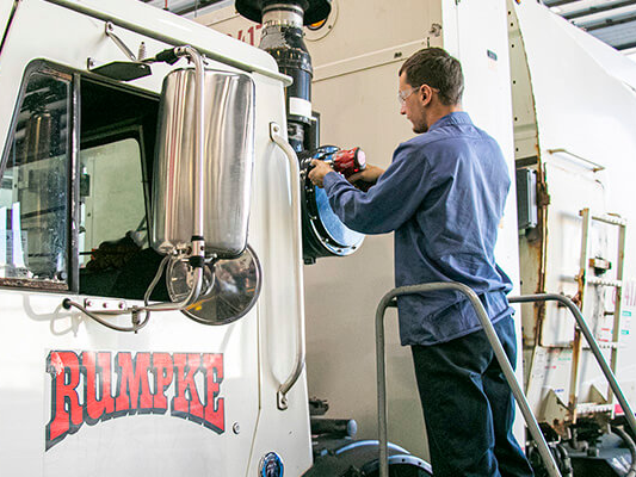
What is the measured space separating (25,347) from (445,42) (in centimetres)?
205

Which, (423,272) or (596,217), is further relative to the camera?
(596,217)

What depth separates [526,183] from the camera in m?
3.73

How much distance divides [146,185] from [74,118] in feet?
1.11

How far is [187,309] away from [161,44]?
2.32ft

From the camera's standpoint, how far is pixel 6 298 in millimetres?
1858

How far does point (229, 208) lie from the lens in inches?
75.6

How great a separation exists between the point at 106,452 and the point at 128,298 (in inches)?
15.3

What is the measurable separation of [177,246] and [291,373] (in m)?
0.75

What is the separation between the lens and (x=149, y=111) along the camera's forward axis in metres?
2.35

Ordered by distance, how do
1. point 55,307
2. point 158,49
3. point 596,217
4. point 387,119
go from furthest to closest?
point 596,217 → point 387,119 → point 158,49 → point 55,307

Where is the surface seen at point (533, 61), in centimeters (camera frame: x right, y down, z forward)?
(95, -78, 398)

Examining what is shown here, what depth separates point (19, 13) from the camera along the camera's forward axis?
2.00 meters

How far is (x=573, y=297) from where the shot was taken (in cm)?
393

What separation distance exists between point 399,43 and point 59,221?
1.81 m

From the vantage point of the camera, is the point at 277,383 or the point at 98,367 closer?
the point at 98,367

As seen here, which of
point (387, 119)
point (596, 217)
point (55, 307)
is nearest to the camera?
point (55, 307)

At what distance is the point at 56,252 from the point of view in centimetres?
200

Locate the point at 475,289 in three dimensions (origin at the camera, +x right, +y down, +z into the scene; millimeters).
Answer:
(464, 150, 2653)

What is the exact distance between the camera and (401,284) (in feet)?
8.88

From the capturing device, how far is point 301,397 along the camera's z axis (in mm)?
2501

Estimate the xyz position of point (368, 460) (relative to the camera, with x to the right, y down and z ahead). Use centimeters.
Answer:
(15, 66, 263)
